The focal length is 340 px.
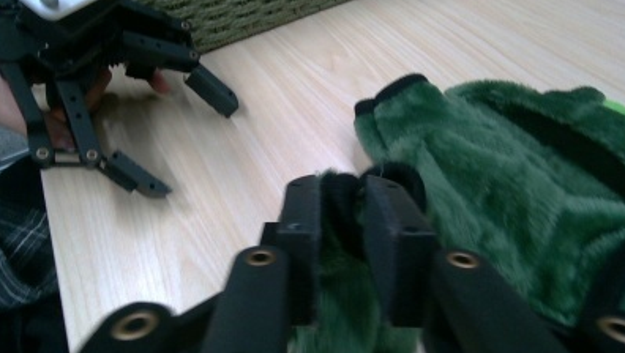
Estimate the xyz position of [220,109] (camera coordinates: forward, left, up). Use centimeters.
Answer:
(25.9, 7.0, 5.1)

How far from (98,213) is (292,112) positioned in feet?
0.504

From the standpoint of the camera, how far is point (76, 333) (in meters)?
0.182

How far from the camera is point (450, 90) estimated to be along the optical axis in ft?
0.801

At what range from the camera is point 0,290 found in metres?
0.242

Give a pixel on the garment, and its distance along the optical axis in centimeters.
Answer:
(518,170), 16.8 centimeters

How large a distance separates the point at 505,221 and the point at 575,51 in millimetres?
221

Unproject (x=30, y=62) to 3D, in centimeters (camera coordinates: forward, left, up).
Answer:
(18.5, 15.5, 6.3)

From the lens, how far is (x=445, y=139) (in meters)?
0.187

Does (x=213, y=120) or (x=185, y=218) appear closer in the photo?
(x=185, y=218)

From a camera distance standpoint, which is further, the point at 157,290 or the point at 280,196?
the point at 280,196

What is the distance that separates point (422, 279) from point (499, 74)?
0.867 ft

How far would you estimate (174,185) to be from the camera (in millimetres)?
235

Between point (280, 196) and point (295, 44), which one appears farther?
point (295, 44)

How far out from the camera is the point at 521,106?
0.717 feet

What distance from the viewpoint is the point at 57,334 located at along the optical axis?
24.8 cm

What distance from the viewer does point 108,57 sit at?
8.45 inches

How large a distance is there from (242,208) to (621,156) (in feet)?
0.699
